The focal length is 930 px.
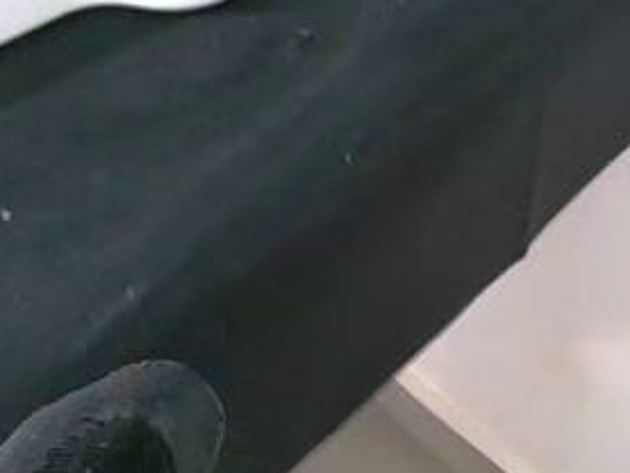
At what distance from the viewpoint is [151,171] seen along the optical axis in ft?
0.772

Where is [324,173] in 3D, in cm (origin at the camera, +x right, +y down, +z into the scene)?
(0.3, -1.6, 24.9)

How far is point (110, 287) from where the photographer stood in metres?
0.216

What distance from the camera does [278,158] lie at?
0.245m

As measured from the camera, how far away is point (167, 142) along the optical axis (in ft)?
0.791

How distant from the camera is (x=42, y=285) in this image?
21.5 centimetres

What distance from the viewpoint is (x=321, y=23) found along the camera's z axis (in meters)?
0.272

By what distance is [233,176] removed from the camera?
0.783 ft

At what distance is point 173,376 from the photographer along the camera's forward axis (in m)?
0.098

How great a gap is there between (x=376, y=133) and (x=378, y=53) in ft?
0.087

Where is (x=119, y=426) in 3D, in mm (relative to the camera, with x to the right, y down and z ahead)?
(-17, 17, 86)

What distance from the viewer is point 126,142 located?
0.240 meters

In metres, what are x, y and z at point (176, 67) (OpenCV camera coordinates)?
(-0.036, -0.045, 0.257)
